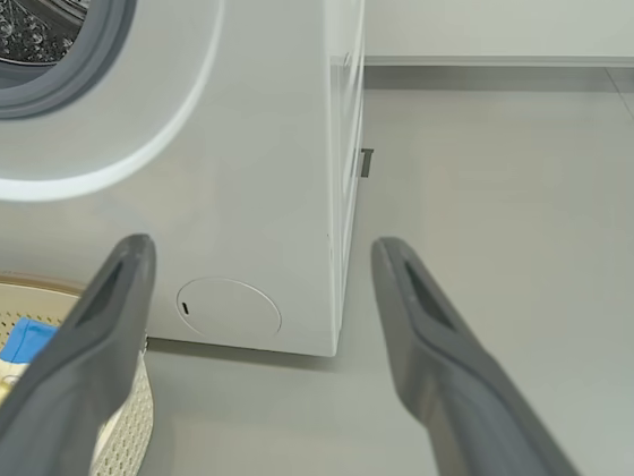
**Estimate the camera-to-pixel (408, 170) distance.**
822 millimeters

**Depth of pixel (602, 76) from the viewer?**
1025 millimeters

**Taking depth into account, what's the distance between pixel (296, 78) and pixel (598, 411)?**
409 millimeters

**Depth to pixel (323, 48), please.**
333 millimeters

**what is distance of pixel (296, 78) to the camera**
347 millimeters

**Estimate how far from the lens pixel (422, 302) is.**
94 millimeters

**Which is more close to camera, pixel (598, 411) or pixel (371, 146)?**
Pixel (598, 411)

